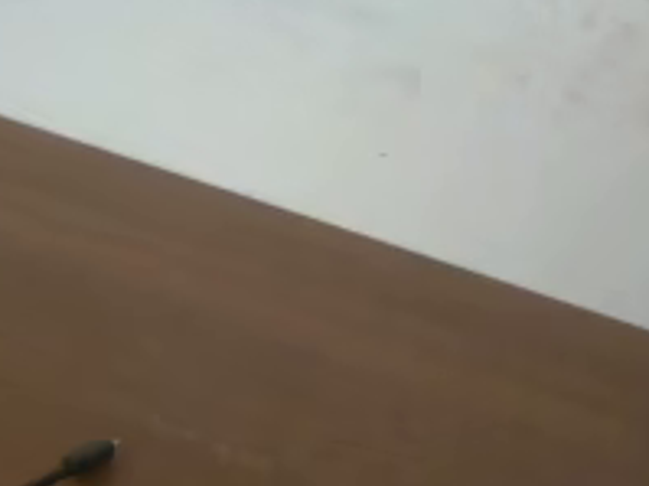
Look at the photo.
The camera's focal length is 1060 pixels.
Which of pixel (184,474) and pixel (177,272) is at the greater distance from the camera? pixel (177,272)
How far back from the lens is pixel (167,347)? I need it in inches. 19
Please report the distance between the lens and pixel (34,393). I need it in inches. 16
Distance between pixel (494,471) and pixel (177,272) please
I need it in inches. 7
